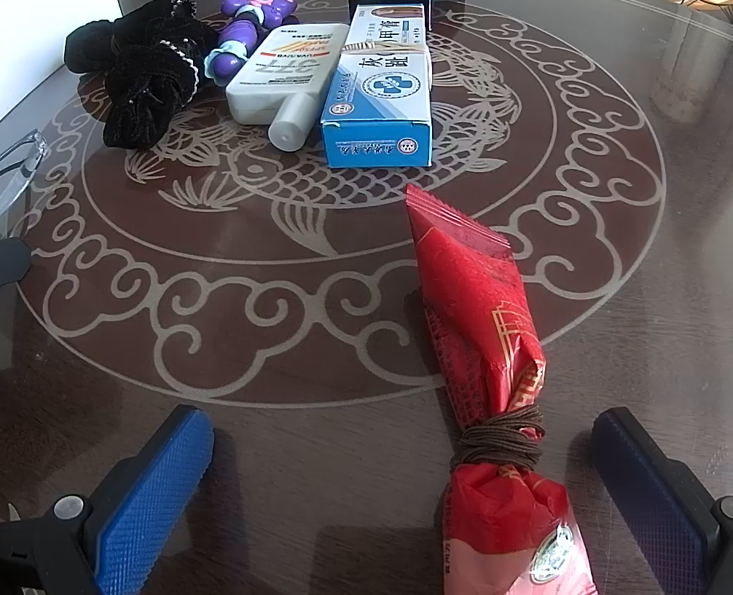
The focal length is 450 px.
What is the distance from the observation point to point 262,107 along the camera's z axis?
0.515 ft

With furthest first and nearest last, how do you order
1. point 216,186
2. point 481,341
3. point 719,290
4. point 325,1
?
point 325,1 > point 216,186 > point 719,290 > point 481,341

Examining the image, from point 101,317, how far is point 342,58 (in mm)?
130

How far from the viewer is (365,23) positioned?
0.182 metres

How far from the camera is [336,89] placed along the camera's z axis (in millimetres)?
145

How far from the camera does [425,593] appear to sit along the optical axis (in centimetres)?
7.6

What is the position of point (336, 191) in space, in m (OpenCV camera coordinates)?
(-0.010, -0.034, 0.143)

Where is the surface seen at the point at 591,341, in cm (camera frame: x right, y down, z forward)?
(5.9, 1.2, 10.6)

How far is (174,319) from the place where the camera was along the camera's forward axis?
0.389 ft

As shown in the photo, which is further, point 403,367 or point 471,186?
point 471,186

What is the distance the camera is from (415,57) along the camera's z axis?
0.515 ft

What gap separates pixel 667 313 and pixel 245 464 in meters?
0.121

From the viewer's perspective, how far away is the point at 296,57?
168 millimetres

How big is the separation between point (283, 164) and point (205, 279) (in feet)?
0.176

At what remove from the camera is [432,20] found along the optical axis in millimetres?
228

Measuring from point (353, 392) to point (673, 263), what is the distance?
0.353 feet

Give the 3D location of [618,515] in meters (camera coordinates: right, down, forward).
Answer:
(0.056, 0.051, 0.080)

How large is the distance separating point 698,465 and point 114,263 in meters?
0.182

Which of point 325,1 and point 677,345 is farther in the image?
point 325,1

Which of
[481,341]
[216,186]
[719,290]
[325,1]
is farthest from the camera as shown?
[325,1]

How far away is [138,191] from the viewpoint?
151 millimetres

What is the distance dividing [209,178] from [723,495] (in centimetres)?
19.0

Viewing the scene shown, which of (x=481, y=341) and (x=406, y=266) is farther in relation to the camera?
(x=406, y=266)
